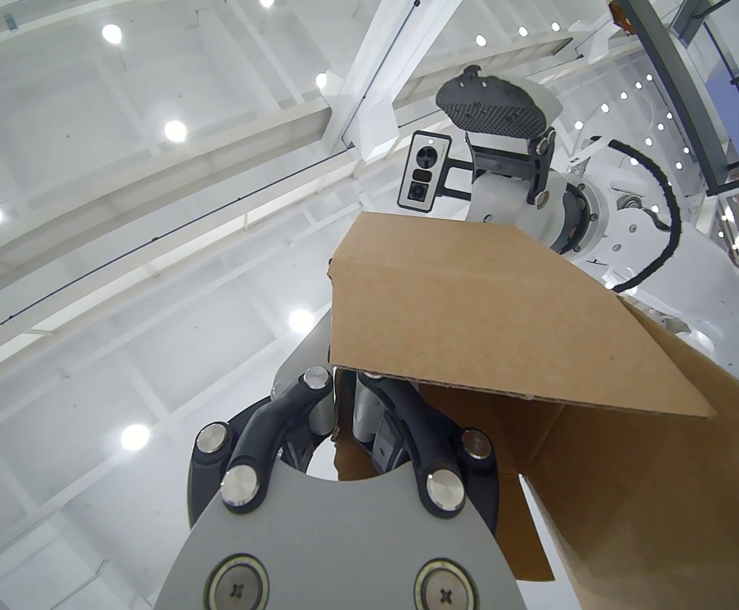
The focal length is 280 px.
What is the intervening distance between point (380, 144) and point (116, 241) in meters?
3.23

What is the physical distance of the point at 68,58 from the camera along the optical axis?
8.854ft

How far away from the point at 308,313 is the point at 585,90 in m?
6.42

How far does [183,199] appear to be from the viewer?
3.24m

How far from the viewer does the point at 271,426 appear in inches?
2.89

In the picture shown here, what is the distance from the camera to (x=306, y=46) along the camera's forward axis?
349.5cm

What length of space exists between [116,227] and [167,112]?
1413 millimetres

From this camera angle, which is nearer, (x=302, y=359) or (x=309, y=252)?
(x=302, y=359)

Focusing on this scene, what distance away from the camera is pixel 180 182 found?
2.99 meters

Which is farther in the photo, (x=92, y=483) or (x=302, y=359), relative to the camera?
(x=92, y=483)

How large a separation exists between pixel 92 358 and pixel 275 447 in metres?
4.76

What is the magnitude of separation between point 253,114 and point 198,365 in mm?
3111

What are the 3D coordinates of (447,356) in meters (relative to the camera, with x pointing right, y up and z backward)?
(0.023, -0.016, -0.069)

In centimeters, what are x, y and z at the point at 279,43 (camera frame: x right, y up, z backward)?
(-99.7, 324.6, -348.3)

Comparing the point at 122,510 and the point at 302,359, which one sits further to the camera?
the point at 122,510

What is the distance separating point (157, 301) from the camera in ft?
11.18

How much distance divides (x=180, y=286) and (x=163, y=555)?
11.230 ft

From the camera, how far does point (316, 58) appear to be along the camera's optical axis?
3506mm

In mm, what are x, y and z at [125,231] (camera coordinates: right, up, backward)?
(-2618, 675, -3076)

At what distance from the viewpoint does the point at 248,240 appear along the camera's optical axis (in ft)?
11.61

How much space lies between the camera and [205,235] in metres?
2.98
